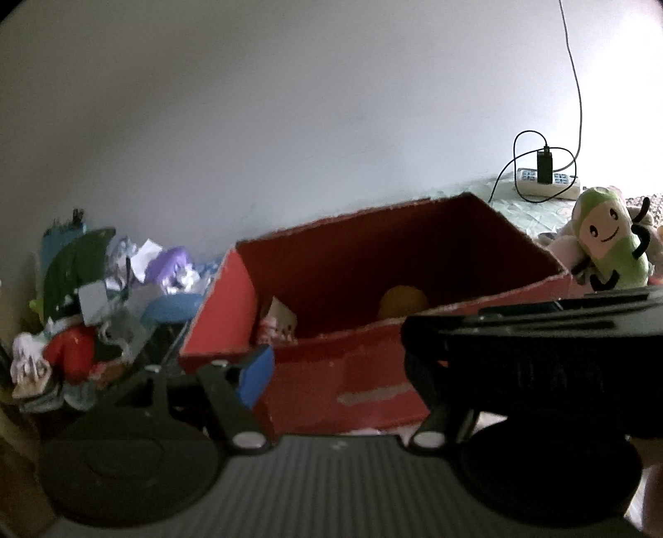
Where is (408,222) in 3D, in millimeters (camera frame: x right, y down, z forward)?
(77, -60, 342)

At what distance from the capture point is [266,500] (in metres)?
0.041

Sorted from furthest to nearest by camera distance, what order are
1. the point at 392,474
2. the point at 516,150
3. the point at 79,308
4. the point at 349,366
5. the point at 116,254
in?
the point at 516,150, the point at 116,254, the point at 79,308, the point at 349,366, the point at 392,474

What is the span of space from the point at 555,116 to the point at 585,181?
0.241m

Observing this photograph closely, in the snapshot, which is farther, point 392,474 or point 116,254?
point 116,254

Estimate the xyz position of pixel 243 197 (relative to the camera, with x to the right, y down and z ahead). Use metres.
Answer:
(-0.229, -0.181, 0.684)

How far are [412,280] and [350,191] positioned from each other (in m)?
0.374

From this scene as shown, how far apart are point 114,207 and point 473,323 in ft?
2.922

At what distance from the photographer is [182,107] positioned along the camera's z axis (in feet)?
1.829

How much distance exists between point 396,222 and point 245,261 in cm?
18.3

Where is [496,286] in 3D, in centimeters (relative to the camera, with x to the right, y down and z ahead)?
(16.4, 1.2, 29.6)

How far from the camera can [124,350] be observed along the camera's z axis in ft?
1.407

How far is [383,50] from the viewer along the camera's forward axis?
0.524 meters

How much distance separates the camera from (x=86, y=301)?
17.11 inches

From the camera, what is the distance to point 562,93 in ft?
1.805

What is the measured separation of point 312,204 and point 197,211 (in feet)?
0.943

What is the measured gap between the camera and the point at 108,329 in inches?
16.38

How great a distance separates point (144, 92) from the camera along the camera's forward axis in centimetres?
52.0

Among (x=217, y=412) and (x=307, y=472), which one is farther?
(x=217, y=412)

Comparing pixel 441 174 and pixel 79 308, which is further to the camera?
pixel 441 174

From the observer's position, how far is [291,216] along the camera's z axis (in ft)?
2.347

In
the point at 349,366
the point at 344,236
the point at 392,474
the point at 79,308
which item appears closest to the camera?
the point at 392,474

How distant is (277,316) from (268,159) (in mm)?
425
